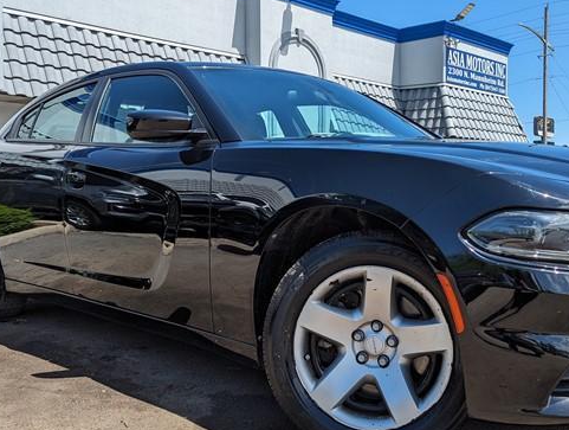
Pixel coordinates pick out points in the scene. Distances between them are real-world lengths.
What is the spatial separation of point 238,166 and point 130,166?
712 mm

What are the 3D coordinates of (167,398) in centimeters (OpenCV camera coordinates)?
(-51, 81, 297)

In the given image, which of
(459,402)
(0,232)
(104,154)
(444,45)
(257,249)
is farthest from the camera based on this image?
(444,45)

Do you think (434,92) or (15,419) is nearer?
(15,419)

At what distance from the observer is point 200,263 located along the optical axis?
2.74 meters

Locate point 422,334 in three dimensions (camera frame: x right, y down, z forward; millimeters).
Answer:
(450, 388, 2105)

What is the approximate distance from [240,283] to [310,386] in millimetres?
497

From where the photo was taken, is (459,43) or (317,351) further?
(459,43)

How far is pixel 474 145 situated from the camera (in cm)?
258

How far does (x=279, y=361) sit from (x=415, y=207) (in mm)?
763

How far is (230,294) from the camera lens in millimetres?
2622

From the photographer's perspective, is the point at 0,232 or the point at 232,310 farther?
the point at 0,232

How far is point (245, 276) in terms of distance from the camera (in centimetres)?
256

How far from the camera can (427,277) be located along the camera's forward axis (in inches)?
81.8

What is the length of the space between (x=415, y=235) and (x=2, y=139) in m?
3.43

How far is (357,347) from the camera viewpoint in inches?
88.6

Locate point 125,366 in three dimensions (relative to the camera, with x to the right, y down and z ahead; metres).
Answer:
(-0.80, 0.77, 3.45)

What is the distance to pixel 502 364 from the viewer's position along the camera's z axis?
1.92 metres

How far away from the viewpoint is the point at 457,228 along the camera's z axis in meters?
2.01

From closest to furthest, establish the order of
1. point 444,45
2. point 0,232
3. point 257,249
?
point 257,249
point 0,232
point 444,45

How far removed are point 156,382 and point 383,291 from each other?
1.47m

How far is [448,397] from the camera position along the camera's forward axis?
2079 mm

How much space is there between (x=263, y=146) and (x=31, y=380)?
165cm
